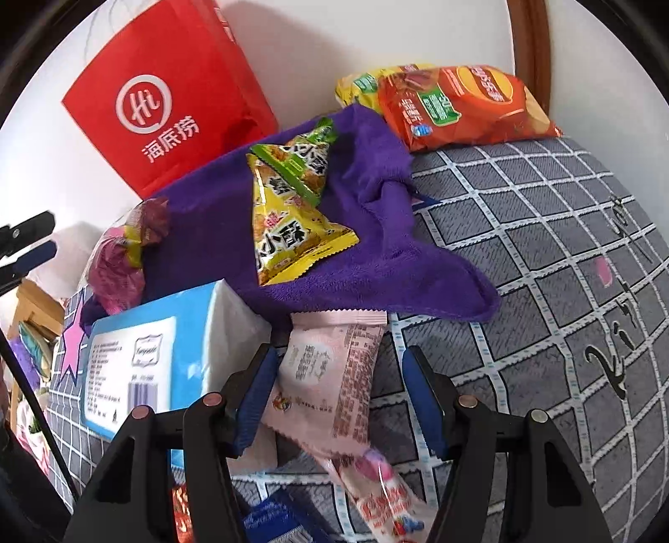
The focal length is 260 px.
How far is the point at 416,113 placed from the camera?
0.190m

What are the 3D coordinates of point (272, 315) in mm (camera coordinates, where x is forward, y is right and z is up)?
(138, -34, -24)

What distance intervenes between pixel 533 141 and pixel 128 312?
0.388 meters

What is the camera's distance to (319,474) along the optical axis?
0.098m

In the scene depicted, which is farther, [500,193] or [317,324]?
[500,193]

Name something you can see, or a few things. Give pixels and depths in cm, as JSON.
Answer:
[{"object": "pale pink packet", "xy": [326, 376], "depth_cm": 9.7}]

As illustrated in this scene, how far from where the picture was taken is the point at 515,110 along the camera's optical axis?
171 millimetres

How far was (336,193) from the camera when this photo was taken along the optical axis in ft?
0.661

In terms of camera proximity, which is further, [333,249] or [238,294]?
[333,249]

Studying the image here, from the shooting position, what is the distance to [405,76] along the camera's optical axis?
0.633ft

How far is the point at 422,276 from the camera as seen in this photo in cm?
11.4

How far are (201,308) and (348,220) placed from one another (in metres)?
0.118

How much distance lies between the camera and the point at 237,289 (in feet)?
0.586

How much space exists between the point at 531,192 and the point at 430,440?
0.197 meters

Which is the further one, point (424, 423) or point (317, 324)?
point (317, 324)

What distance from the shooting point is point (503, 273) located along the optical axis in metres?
0.128

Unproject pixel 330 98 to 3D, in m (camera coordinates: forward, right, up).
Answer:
(0.344, -0.007, 0.276)

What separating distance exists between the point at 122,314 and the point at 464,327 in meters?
0.206
